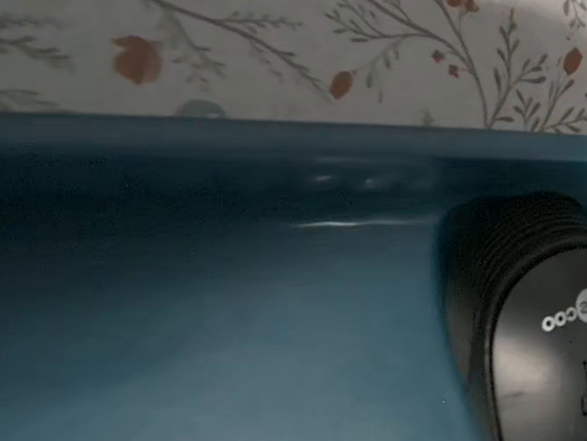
(1) Compute the depth of pixel (x=538, y=71) in camera coordinates. Tell me briefly.
Solution: Measured from the camera, pixel (x=538, y=71) is 189 mm away.
(2) How far away does pixel (x=455, y=213) sit from the point where this was shot? Tell me briefly.
Solution: In this image, the depth of pixel (x=455, y=213) is roughly 176 mm.
(3) Using depth, how far is pixel (x=62, y=97) from pixel (x=325, y=319)? Tell me briefly.
Solution: From pixel (x=62, y=97) to pixel (x=325, y=319) it is 84 mm.
